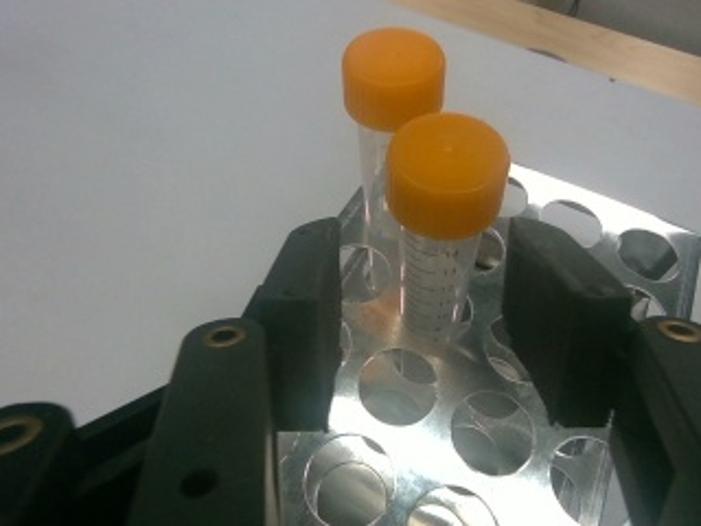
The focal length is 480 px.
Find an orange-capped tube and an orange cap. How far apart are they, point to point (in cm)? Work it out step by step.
Orange-capped tube: at (450, 152), depth ≈ 7.8 cm
Orange cap: at (395, 60), depth ≈ 9.2 cm
Difference across the image ≈ 2.3 cm
Depth difference = 9.2 − 7.8 = 1.4 cm
Distance = √(difference across the image² + depth difference²) = √(2.3² + 1.4²) = 2.7 cm
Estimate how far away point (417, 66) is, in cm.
9.1
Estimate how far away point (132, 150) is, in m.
0.248
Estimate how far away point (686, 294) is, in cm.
13.2
